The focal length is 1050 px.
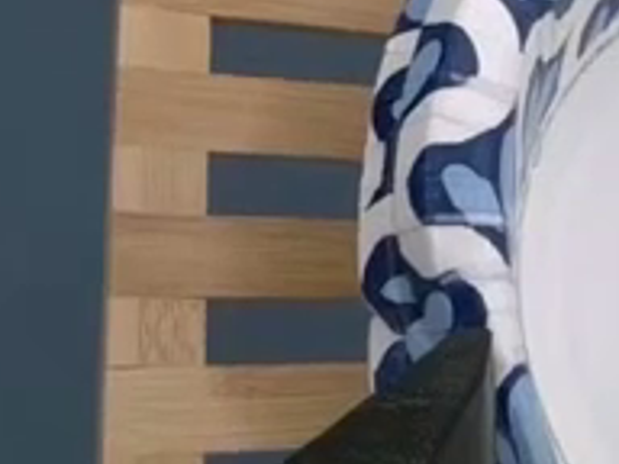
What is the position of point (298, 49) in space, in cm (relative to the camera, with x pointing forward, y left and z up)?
(21.9, 0.1, 3.7)

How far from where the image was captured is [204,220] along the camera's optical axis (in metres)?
0.200

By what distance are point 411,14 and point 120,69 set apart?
0.223 feet

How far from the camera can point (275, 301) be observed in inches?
7.96

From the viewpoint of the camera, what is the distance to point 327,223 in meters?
0.205

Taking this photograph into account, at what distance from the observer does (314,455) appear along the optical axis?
0.079 metres

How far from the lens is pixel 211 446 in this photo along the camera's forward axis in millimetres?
192

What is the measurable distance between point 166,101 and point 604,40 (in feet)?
0.271

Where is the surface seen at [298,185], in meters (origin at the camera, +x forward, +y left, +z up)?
(0.213, 0.001, 0.009)

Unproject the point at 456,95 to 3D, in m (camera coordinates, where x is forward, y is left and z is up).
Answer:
(0.144, -0.020, 0.019)

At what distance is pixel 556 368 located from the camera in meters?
0.175

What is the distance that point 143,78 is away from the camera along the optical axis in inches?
8.06

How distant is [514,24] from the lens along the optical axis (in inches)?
5.84

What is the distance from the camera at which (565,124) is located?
0.188 metres
